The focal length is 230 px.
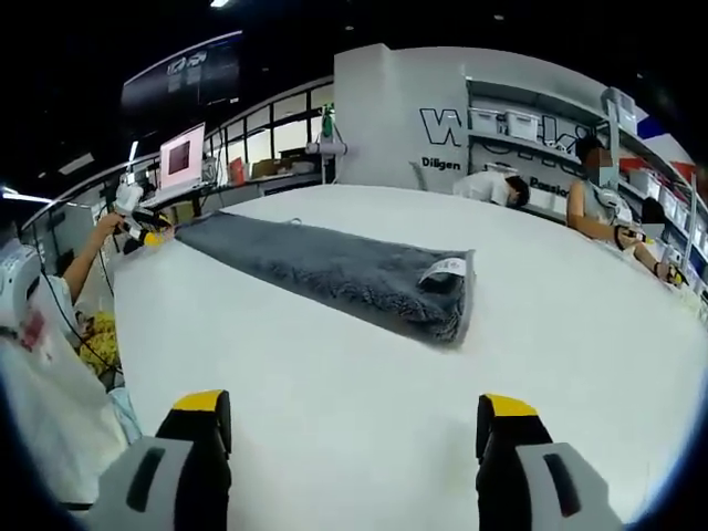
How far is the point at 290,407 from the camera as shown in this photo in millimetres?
133

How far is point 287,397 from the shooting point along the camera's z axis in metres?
0.140

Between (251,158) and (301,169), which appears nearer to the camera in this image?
(301,169)

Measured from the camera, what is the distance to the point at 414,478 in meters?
0.090

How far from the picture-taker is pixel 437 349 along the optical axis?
0.578 feet

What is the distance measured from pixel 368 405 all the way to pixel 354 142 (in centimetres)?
308.4

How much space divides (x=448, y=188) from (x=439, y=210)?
214.7 cm

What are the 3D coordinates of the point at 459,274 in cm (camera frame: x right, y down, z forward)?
(9.7, -0.9, 20.0)

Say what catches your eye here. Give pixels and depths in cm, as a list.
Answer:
- white label [446,269]: 21.0 cm
- towel [332,266]: 25.4 cm
- monitor [180,157]: 62.6 cm

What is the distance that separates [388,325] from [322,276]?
0.086 metres

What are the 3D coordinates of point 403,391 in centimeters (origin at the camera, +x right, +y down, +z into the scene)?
(3.3, 7.2, 14.4)

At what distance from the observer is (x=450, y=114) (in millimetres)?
1940

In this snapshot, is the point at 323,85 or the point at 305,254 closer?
the point at 305,254

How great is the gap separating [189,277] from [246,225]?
0.699 feet

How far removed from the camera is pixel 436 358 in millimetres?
167

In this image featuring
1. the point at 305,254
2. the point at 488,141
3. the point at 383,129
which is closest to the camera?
the point at 305,254

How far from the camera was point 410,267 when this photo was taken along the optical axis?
0.274m

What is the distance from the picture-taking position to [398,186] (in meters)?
2.648
